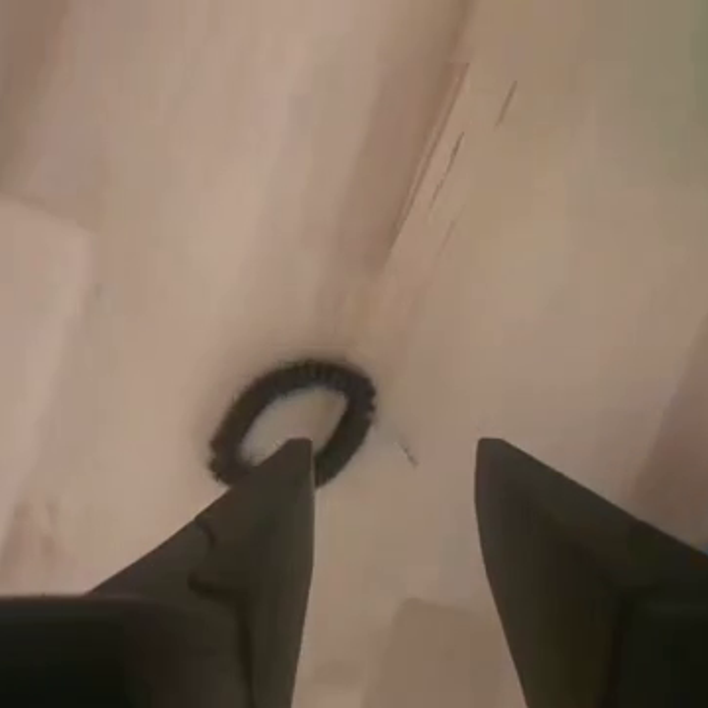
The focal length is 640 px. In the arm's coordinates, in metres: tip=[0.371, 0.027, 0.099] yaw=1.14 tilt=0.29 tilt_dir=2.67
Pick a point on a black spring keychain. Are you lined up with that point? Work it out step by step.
Black spring keychain: pixel (307, 374)
Where the gripper would land: (366, 391)
Offset right in the image ≈ -0.020 m
Offset up in the image ≈ 0.005 m
Image right, in the arm's axes = (cos(yaw), sin(yaw)) = (cos(1.14), sin(1.14)) = (0.418, 0.909)
Image up, in the arm's axes = (-sin(yaw), cos(yaw)) = (-0.909, 0.418)
Move = offset right × image right + offset up × image up = -0.020 × (0.418, 0.909) + 0.005 × (-0.909, 0.418) = (-0.013, -0.016) m
Target = tip + move = (0.371, 0.027) + (-0.013, -0.016) = (0.358, 0.011) m
Length of the move = √((-0.013)² + (-0.016)²) = 0.021 m
Lined up (within 0.02 m)? 0.021 ≥ 0.02, so no
